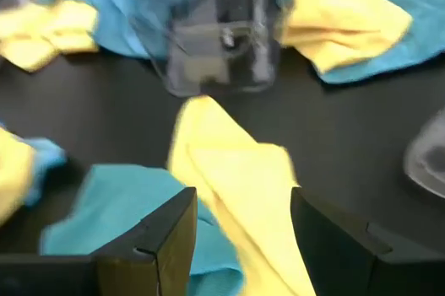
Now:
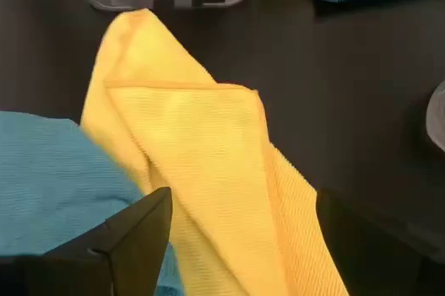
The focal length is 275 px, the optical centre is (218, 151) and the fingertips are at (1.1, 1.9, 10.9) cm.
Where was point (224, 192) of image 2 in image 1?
[266, 216]
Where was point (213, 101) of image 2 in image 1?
[256, 155]
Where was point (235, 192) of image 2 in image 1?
[273, 215]
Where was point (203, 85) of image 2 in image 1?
[249, 145]
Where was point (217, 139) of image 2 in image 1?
[260, 181]
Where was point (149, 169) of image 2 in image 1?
[216, 201]
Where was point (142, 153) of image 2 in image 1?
[212, 191]
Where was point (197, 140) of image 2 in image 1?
[247, 181]
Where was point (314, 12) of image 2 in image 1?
[322, 90]
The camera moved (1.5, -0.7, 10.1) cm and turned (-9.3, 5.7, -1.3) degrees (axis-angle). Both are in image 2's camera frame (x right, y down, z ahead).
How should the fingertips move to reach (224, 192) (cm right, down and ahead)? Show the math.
Same point in image 1: (266, 216)
Lens distortion: small
Without the rotation = (266, 216) rotated by (9.3, -5.7, 1.3) degrees = (236, 170)
Parallax in y = 170 − 192 = -22 px
Pixels from centre = 170 − 151 = 19 px
Depth = (focal length × move down − pixels from centre × move ahead) ÷ parallax = (275 × (-0.7) − 19 × 10.1) ÷ (-22) = (-192.5 − 191.9) ÷ (-22) = -384.4 ÷ (-22) = 17.5 cm
Right of the camera = (x − centre x) × depth ÷ focal length = (224 − 218) × 17.5 ÷ 275 = 0.4 cm
Down from the camera = (y − centre y) × depth ÷ focal length = (192 − 151) × 17.5 ÷ 275 = 2.6 cm
From the fingertips = (right, down, depth) − fingertips = (0.4, 2.6, 17.5) − (1.1, 1.9, 10.9) = (-0.7, 0.7, 6.6) cm
Between the fingers? no
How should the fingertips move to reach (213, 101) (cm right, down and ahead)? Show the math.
Same point in image 1: (256, 155)
Lens distortion: small
Without the rotation = (256, 155) rotated by (9.3, -5.7, 1.3) degrees = (229, 111)
Parallax in x = 229 − 213 = 16 px
Pixels from centre = 229 − 218 = 11 px
Depth = (focal length × move right − pixels from centre × move ahead) ÷ parallax = (275 × 1.5 − 11 × 10.1) ÷ 16 = (412.5 − 111.1) ÷ 16 = 301.4 ÷ 16 = 18.8 cm
Right of the camera = (x − centre x) × depth ÷ focal length = (213 − 218) × 18.8 ÷ 275 = -0.3 cm
Down from the camera = (y − centre y) × depth ÷ focal length = (101 − 151) × 18.8 ÷ 275 = -3.4 cm
From the fingertips = (right, down, depth) − fingertips = (-0.3, -3.4, 18.8) − (1.1, 1.9, 10.9) = (-1.4, -5.3, 7.9) cm
Between the fingers? no
